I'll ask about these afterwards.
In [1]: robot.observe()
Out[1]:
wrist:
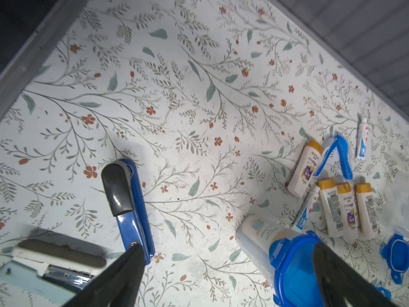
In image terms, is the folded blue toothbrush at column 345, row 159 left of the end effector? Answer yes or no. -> no
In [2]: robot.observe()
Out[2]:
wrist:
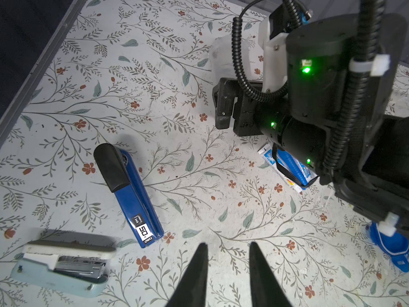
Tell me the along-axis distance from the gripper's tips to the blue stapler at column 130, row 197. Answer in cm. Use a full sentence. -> Counting only the direction the gripper points, the blue stapler at column 130, row 197 is ahead of the jaw tips by 12.1 cm.
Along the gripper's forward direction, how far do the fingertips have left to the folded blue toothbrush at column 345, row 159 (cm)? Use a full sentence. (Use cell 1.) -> Depth-wise, along the approach, the folded blue toothbrush at column 345, row 159 lies in front of the fingers by 29.9 cm.
